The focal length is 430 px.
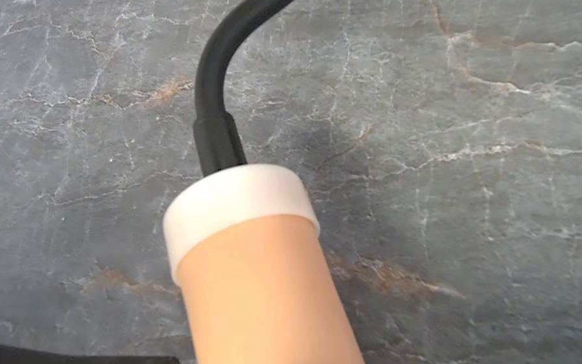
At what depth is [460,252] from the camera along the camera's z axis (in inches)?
5.94

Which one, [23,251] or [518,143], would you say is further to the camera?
[23,251]

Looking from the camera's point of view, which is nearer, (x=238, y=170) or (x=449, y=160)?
(x=238, y=170)

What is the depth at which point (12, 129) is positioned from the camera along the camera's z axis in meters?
0.300

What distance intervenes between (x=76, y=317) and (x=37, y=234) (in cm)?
6.2

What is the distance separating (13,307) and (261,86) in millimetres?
170

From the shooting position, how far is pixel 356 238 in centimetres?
16.9

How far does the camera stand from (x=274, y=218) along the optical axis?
12.1cm

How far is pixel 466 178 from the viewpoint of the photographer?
0.526 ft

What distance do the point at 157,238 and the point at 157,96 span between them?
0.082 meters

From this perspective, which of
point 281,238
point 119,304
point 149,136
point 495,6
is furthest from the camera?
point 149,136

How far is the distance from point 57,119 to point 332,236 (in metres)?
0.206

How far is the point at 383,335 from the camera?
0.151 metres

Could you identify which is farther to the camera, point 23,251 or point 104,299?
point 23,251

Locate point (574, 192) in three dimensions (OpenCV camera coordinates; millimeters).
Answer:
(97, 4, 143)

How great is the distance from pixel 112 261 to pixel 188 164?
5.8 cm

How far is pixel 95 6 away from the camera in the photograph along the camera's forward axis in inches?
12.45

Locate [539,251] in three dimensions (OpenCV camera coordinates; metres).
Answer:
(0.083, 0.022, 0.141)

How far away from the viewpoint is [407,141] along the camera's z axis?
0.578 feet

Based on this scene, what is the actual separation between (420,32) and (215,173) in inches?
4.74

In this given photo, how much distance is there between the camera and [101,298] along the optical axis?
8.35 inches

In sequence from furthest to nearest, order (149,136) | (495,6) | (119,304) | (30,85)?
(30,85) → (149,136) → (119,304) → (495,6)

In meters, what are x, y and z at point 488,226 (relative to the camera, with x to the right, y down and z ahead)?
(0.071, 0.015, 0.150)
